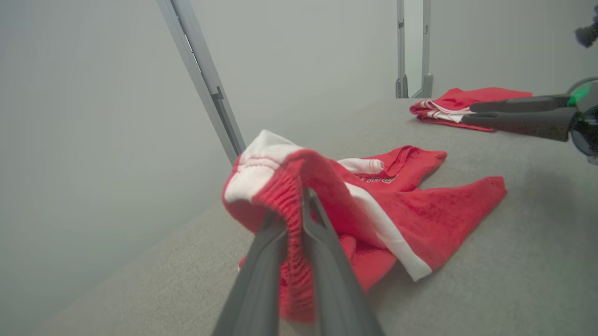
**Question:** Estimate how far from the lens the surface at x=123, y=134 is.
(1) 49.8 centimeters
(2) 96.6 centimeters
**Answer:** 1

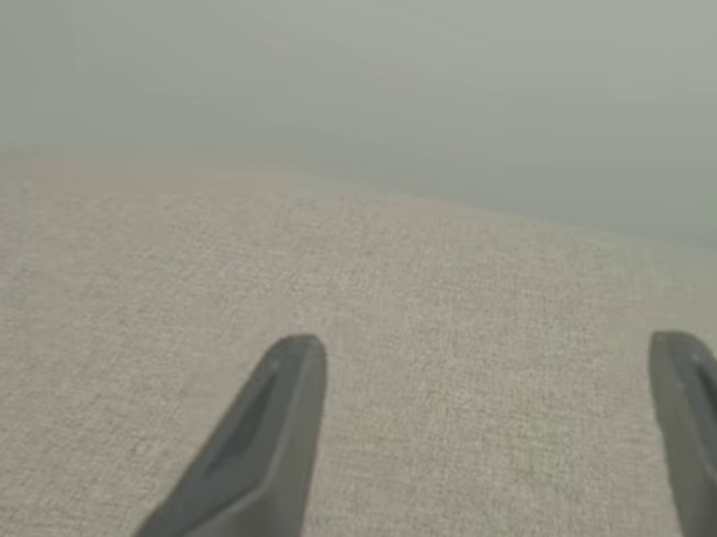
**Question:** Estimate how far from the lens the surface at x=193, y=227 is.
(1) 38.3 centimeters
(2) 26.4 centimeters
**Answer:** 1

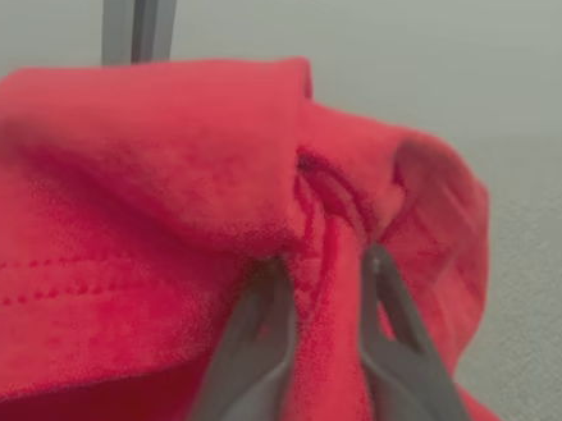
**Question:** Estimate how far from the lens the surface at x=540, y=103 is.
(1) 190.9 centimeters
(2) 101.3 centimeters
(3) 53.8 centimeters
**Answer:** 2

